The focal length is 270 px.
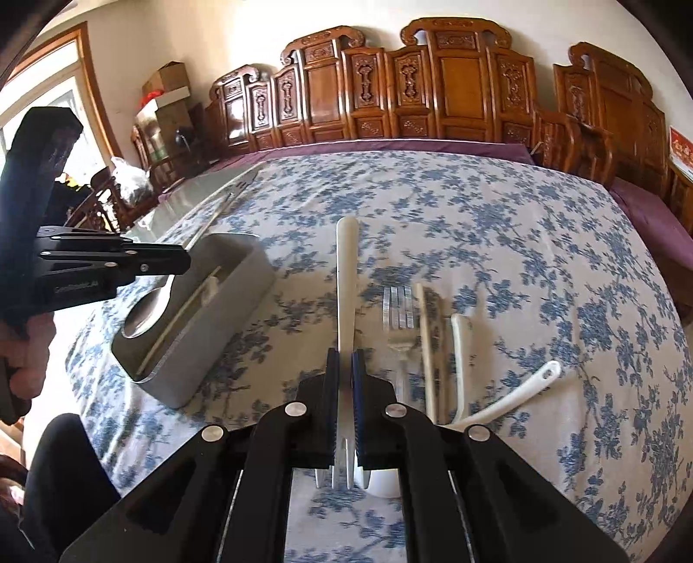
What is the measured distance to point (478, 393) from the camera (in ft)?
0.575

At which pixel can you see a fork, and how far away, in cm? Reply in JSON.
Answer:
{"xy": [399, 312], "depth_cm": 24.6}

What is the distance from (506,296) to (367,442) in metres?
0.230

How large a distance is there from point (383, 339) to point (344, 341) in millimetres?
109

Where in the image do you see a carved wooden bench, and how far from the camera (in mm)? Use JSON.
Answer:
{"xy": [454, 100], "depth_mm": 890}

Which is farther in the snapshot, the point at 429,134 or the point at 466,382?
the point at 429,134

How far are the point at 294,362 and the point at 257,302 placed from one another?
95 millimetres

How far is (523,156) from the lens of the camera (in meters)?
0.751

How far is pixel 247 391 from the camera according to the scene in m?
0.214

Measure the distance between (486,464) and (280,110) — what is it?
1.722m

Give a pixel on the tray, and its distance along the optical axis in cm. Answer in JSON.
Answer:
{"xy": [225, 329], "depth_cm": 24.7}

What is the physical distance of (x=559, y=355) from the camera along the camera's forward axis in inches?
6.82

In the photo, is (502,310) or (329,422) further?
(502,310)

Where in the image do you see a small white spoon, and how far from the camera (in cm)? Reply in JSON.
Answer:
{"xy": [519, 398], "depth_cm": 15.8}

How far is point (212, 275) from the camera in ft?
1.134

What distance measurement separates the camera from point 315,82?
1.106m

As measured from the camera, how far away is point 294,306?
0.277m

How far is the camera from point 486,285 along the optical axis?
24.7cm

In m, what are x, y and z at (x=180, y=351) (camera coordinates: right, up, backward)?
(-0.144, -0.051, -0.198)

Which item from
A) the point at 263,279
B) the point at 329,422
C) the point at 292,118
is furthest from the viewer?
the point at 292,118

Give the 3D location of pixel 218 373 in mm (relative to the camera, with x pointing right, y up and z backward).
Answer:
(-123, -79, -232)
